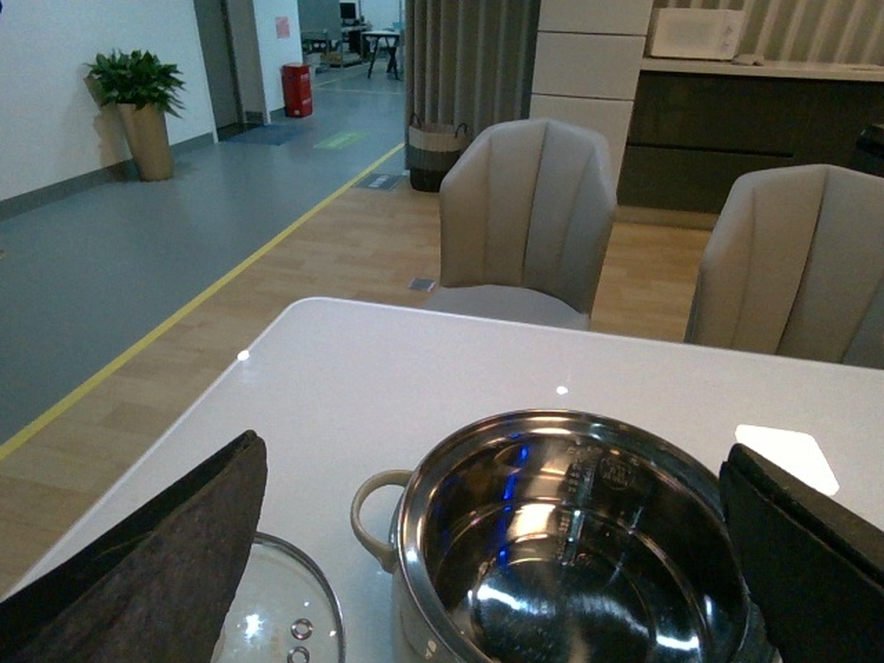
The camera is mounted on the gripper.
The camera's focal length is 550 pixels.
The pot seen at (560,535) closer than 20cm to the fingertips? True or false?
false
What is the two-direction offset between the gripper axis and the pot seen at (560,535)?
right by 9.1cm; down by 30.4cm
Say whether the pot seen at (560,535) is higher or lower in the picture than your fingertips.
lower
